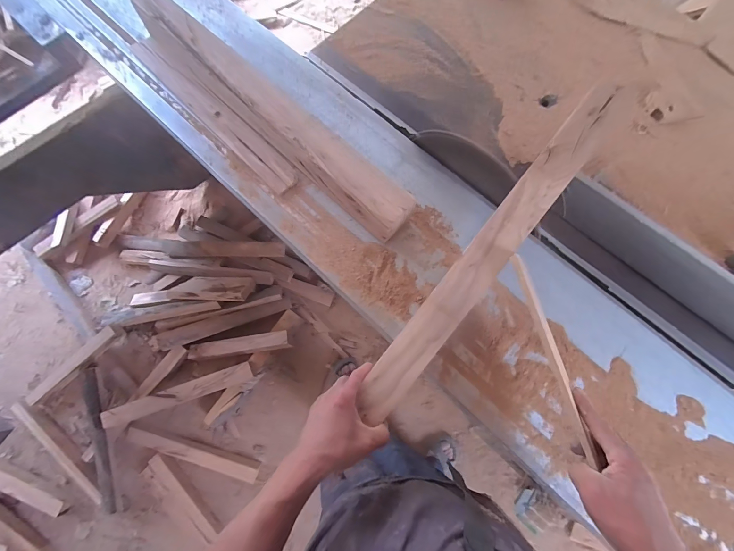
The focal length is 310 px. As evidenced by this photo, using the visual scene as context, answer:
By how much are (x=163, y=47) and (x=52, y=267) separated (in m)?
1.506

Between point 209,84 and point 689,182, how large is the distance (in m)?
0.909

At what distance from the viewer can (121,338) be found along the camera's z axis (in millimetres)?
1434

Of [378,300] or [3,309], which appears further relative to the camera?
[3,309]

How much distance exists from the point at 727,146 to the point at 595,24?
0.367m

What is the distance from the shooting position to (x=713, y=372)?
0.507 metres

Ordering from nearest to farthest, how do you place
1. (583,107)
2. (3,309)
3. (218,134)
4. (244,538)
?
(244,538), (583,107), (218,134), (3,309)

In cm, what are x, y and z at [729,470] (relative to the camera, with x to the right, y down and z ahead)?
(53.9, 29.0, 46.3)

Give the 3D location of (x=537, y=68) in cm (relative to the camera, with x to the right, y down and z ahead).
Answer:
(35.8, -43.6, 65.4)

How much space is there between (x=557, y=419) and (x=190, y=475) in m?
1.361

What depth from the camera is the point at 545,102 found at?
2.081 ft

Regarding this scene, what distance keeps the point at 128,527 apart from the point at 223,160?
149.4cm

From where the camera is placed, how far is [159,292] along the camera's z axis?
1.407 meters

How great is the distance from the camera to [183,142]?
24.45 inches

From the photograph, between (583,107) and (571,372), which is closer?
(583,107)

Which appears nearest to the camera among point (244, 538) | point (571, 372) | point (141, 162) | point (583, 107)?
point (244, 538)

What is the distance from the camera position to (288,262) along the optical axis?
132.0 cm

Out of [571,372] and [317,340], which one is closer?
[571,372]

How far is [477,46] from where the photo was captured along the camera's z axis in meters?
0.667

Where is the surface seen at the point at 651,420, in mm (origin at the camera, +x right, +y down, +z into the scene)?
(439, 223, 481)

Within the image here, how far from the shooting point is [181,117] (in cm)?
62.2

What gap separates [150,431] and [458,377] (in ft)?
4.659

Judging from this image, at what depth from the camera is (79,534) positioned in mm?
1234
